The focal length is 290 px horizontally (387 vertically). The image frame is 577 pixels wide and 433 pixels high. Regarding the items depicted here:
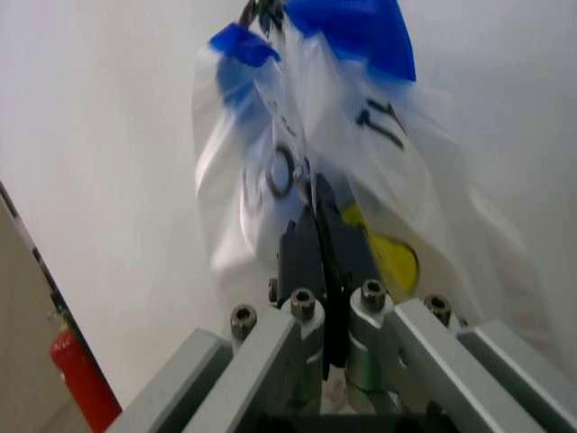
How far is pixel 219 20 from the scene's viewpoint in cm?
35.7

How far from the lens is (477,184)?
11.56 inches

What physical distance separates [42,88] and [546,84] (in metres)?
0.735

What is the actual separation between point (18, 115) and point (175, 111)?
0.419 m

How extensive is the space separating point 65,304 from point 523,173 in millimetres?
992

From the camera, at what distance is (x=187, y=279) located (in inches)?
20.40

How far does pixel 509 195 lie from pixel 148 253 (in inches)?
21.52

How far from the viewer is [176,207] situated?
48.0cm

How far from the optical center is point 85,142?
52.9cm

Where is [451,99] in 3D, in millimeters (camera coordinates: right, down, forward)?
(161, -87, 284)

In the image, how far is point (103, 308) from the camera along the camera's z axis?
0.674 metres

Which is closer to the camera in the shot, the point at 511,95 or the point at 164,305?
the point at 511,95

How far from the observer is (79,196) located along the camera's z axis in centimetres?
58.5

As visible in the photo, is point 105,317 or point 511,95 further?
point 105,317

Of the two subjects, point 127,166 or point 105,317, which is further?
point 105,317

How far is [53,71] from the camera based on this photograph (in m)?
0.508

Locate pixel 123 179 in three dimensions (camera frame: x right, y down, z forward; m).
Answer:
(-0.287, -0.052, 0.515)
